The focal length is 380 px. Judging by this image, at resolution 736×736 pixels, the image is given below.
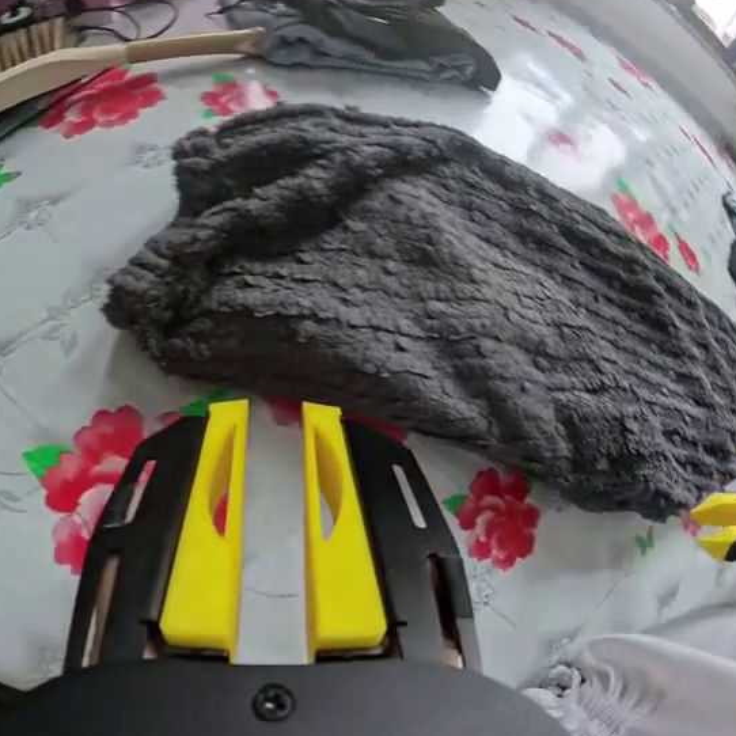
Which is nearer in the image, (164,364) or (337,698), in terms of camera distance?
(337,698)

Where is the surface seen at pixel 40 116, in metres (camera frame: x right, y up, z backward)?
(-0.349, 0.309, -0.275)

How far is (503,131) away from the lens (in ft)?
1.592

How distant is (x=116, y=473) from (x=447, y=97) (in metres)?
0.600

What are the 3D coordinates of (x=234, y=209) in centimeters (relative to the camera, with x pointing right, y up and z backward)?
(-7.7, 9.8, -21.3)

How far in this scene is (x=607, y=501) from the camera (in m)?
0.293

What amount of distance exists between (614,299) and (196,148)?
1.285 ft

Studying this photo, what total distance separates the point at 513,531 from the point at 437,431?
0.127m

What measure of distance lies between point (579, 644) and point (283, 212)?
0.434 meters

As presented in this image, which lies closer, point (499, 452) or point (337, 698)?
point (337, 698)

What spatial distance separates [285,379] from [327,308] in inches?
2.08

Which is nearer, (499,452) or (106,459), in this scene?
(106,459)

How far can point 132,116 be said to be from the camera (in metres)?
0.307

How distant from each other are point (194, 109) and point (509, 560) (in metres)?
0.526

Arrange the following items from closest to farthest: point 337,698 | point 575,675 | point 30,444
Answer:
point 337,698, point 30,444, point 575,675

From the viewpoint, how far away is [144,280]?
204 mm

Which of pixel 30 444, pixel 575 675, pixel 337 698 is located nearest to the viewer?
pixel 337 698

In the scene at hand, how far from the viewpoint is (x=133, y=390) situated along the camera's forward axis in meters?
0.234

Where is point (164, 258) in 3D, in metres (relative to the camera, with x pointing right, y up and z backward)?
(-0.124, 0.072, -0.212)

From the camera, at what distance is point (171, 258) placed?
0.212 metres

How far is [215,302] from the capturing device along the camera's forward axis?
21.4 cm

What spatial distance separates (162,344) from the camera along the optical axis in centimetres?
21.3

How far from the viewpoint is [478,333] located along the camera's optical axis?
263 mm
